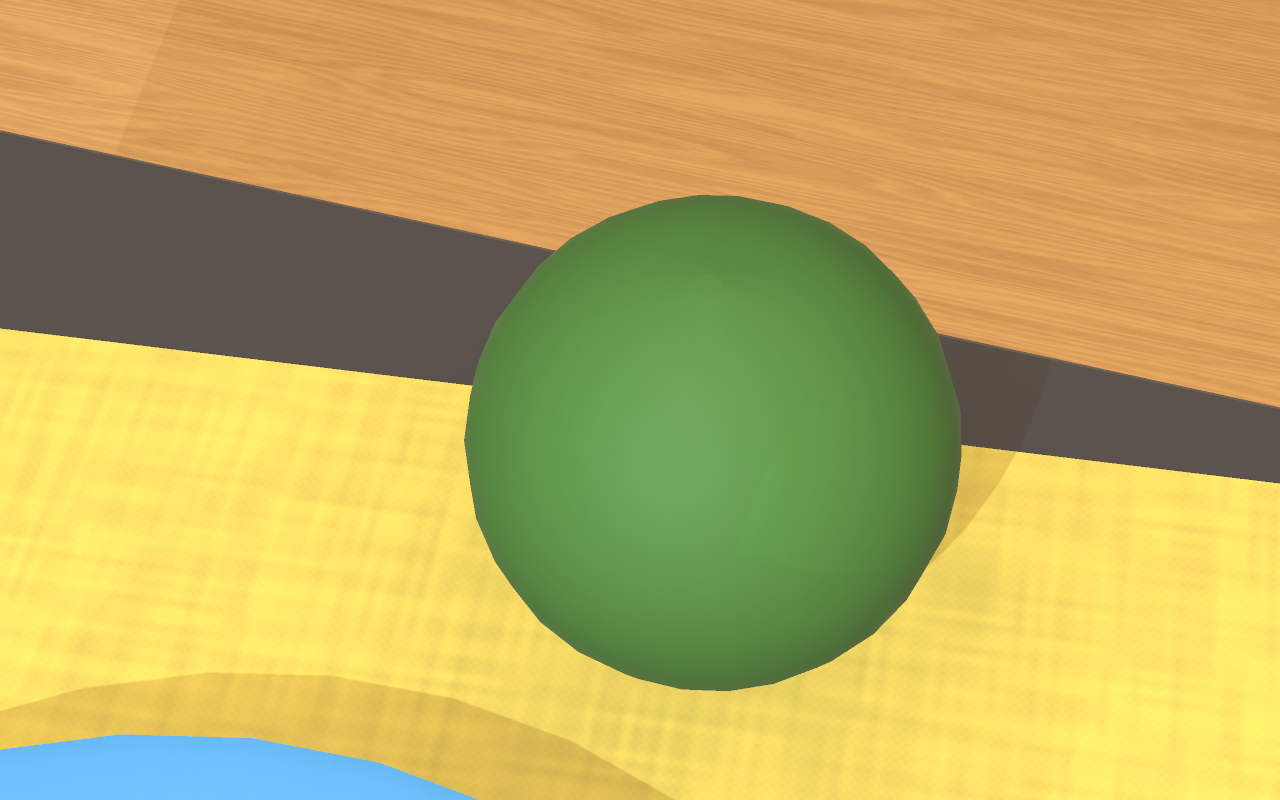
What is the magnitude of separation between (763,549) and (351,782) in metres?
0.065

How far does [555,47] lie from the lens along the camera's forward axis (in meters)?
1.698

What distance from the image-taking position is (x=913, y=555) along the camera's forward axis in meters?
0.305

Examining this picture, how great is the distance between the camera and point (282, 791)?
0.312m

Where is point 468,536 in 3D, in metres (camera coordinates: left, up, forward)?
(0.026, -0.020, 0.354)

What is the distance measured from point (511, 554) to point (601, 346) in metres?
0.032

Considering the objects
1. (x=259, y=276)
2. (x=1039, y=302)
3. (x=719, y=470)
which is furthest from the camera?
(x=1039, y=302)

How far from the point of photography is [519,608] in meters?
0.346

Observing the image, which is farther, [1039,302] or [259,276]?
[1039,302]

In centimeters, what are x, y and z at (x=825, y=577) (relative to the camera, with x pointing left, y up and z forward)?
(-2.3, -2.2, 29.5)

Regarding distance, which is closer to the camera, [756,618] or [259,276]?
[756,618]

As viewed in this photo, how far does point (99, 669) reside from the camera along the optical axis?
0.343m

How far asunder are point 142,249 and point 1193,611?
0.177 m

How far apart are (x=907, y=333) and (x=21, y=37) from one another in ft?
4.999

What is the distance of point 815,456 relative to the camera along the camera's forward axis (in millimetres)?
290

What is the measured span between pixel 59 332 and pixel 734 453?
5.54 inches

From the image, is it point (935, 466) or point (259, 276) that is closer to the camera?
point (935, 466)

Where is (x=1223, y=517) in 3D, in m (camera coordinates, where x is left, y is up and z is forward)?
(-0.086, -0.017, 0.351)

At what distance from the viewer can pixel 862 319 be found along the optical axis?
298mm

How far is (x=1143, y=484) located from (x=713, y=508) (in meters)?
0.093

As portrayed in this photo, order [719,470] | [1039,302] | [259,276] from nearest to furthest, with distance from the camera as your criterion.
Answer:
[719,470], [259,276], [1039,302]

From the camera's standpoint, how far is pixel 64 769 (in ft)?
1.034

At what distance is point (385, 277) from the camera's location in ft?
1.263
